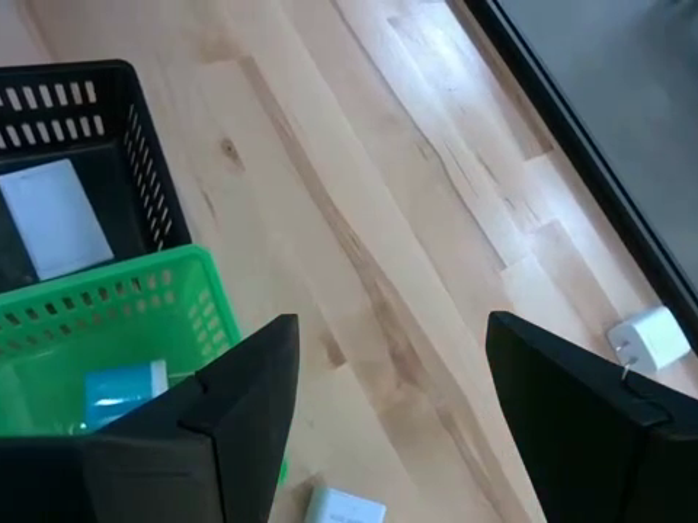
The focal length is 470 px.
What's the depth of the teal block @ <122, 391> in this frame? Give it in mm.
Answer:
212mm
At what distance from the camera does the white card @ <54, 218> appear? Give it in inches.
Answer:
9.5in
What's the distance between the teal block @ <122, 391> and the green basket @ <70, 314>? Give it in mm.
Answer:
44mm
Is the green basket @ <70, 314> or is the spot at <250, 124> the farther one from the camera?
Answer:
the spot at <250, 124>
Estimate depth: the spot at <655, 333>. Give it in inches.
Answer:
13.3in
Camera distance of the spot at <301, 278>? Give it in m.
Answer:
0.295m
